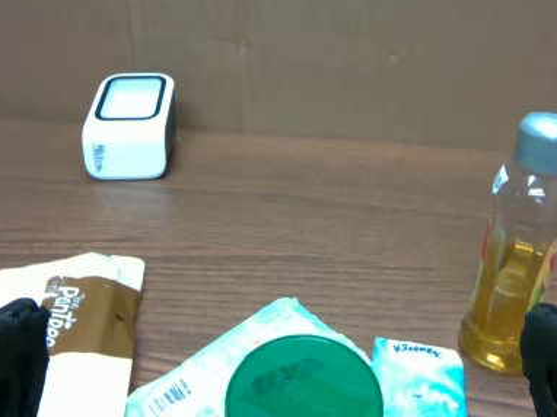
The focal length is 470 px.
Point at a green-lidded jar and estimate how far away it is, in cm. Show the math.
Pixel: (302, 378)
Opposite edges: (232, 376), (375, 376)
Span in pixels = 375 − 232 = 143 px
True span ≈ 5.7 cm
Depth = focal length × true span / span in pixels = 470 × 5.7 / 143 = 18.7 cm
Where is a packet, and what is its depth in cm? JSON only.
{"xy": [419, 371], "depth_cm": 27.0}
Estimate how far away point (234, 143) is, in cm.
62.5
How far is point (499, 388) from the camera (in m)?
0.290
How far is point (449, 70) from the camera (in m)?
0.576
